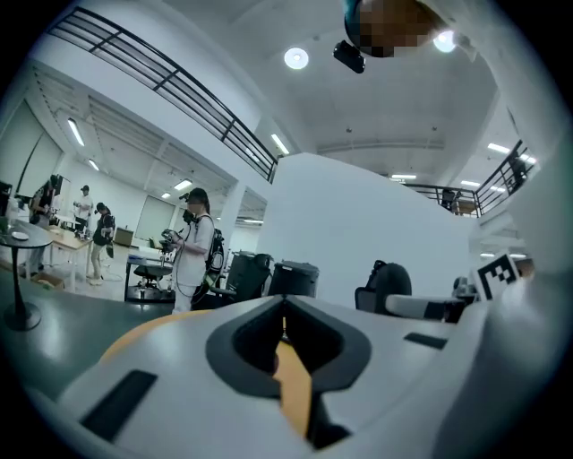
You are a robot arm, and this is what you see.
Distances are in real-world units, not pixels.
Compute the norm of the vector from the point at column 346, row 211 to the point at column 293, row 199. Tell me briefly.
=> Just about 111 centimetres.
how far away is the point at column 269, row 159 from the camera in this shot
Tell me briefly.
=> Approximately 362 centimetres.
Is it the point at column 293, row 199 or the point at column 232, row 174 that's closer to the camera? Tell me briefly.
=> It's the point at column 232, row 174.
What distance is there between the point at column 354, row 257 and the point at column 302, row 116? Tell me briefly.
=> The distance is about 516 centimetres.
How far away does the point at column 346, row 211 sit from the point where this was shot? Tell me briefly.
=> 219 centimetres, roughly.
whats closer to the camera the point at column 354, row 257 or the point at column 302, row 116
Tell me briefly.
=> The point at column 354, row 257 is in front.
How far are the point at column 232, row 174 and the point at column 301, row 216 from each other? Tell me briefly.
=> About 149 centimetres.
Camera-to-point at column 301, row 216 range? Tell me briefly.
=> Maybe 257 centimetres.
